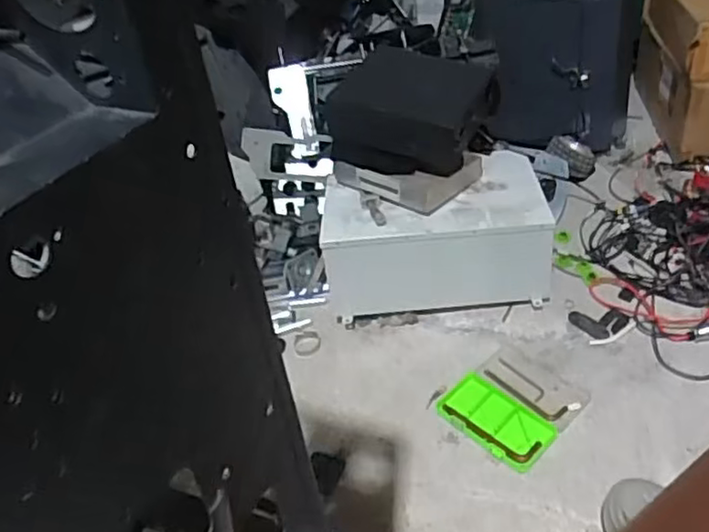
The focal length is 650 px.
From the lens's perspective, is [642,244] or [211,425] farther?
[642,244]

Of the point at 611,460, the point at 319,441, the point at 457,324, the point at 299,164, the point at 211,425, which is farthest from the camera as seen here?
the point at 299,164

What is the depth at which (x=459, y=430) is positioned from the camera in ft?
3.55

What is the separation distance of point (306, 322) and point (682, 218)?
2.743 ft

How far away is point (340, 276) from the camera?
1.23 meters

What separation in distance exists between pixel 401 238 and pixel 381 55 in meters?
0.48

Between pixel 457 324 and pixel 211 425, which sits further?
pixel 457 324

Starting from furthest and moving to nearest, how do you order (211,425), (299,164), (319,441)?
(299,164) > (319,441) > (211,425)

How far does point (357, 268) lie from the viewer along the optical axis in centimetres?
122.4

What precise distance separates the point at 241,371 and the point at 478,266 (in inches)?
34.98

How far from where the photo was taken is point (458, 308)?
128.5 centimetres

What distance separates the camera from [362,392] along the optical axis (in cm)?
118.2

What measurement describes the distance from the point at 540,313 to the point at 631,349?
7.10 inches

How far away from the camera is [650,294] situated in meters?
1.24

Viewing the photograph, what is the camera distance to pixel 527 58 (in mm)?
1537

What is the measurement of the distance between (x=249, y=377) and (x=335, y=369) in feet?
2.77

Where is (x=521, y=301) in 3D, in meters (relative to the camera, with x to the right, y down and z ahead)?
(0.332, 0.069, 1.269)

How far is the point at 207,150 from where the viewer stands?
315 millimetres

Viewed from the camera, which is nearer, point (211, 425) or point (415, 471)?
point (211, 425)

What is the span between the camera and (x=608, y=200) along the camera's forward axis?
1477 millimetres

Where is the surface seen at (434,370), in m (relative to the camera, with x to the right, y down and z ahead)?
(0.147, 0.187, 1.193)

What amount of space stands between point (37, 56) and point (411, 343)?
1023 mm

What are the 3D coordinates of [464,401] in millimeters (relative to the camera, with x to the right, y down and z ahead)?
(188, 226, 1110)
